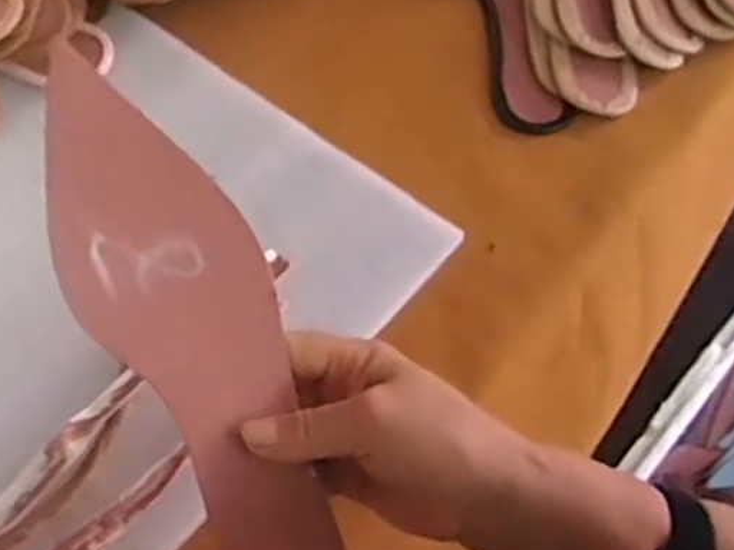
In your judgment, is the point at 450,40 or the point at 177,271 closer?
the point at 177,271

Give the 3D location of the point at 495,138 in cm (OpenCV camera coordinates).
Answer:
(8.0, -8.5, 58.2)

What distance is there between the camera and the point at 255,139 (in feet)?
1.860

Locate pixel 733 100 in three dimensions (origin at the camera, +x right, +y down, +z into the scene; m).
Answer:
(0.240, -0.114, 0.616)

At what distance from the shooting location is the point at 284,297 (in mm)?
515

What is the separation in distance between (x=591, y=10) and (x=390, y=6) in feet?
0.434

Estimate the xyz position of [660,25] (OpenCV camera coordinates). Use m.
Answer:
(0.190, -0.162, 0.611)

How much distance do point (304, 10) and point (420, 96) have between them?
0.344 ft

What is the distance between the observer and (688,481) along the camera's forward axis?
108.2 cm

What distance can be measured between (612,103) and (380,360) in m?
0.296

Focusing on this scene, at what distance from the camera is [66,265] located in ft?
1.154

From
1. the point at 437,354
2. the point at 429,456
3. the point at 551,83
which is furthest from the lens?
the point at 551,83

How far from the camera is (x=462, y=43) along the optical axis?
61.7cm

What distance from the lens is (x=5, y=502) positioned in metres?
0.450

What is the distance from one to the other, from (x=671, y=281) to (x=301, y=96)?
0.891ft

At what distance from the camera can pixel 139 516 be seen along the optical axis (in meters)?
0.448

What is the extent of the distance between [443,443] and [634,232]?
26.7 cm

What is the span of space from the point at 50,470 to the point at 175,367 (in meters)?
0.130

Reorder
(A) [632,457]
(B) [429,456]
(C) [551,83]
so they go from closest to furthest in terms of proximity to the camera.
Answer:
(B) [429,456] < (C) [551,83] < (A) [632,457]

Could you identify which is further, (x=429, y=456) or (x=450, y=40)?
(x=450, y=40)

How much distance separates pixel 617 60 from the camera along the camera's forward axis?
1.977 feet

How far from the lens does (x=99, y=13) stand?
1.965 ft

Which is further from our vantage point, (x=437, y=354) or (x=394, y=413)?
(x=437, y=354)
